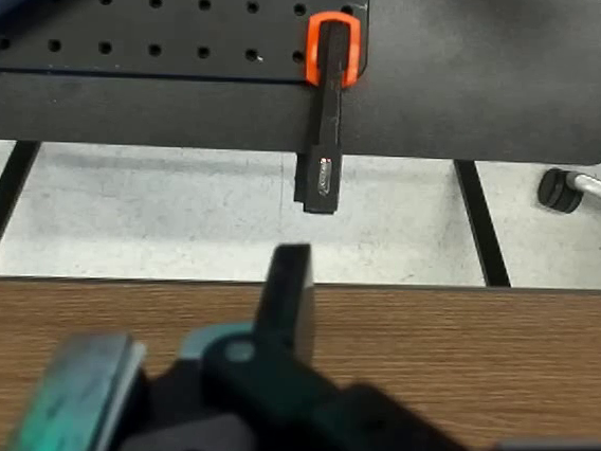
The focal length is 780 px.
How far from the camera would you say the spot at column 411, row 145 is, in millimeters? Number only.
510
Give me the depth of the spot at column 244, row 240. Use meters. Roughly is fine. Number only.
1.25
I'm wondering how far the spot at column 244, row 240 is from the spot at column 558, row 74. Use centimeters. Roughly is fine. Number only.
80
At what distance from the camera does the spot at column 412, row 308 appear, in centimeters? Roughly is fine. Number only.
53
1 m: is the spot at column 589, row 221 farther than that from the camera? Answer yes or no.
yes
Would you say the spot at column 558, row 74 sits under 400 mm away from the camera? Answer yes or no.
no
